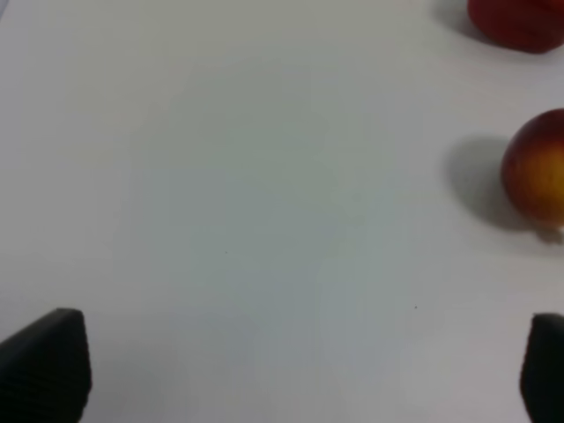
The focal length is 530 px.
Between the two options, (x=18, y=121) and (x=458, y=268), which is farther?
(x=18, y=121)

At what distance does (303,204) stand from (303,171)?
0.103 ft

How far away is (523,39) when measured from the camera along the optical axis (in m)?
0.474

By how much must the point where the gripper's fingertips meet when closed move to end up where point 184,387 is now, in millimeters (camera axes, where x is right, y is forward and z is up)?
(-66, 205, -75)

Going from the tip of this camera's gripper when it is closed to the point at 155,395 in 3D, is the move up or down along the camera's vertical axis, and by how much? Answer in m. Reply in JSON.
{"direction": "down", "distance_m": 0.079}

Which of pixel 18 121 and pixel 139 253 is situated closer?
pixel 139 253

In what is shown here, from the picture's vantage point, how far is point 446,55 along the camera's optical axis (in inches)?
19.11

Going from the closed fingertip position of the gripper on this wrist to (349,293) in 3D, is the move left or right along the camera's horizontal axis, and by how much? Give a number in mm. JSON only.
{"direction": "right", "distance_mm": 39}

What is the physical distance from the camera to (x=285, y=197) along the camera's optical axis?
1.320 feet

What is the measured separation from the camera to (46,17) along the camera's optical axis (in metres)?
0.502

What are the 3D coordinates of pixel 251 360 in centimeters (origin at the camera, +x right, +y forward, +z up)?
(-2.2, 33.7, -9.2)

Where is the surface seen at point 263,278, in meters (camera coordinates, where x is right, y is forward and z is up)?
(-0.016, 0.367, -0.044)

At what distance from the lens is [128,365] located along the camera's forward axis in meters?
0.335

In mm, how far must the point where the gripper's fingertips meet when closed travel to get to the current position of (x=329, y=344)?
227

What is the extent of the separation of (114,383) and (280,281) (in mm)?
122

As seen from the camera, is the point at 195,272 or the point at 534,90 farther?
the point at 534,90

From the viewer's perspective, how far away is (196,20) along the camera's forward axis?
19.92 inches

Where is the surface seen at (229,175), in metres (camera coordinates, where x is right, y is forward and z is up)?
(-0.044, 0.413, 0.030)

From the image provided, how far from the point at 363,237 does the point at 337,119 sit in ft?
0.372

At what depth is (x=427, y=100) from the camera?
456mm

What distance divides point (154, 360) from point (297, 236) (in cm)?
12.7

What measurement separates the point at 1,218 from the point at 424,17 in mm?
406

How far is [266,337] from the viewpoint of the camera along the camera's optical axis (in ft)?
1.134

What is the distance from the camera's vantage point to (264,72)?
18.59 inches

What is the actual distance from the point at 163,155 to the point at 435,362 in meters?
0.251
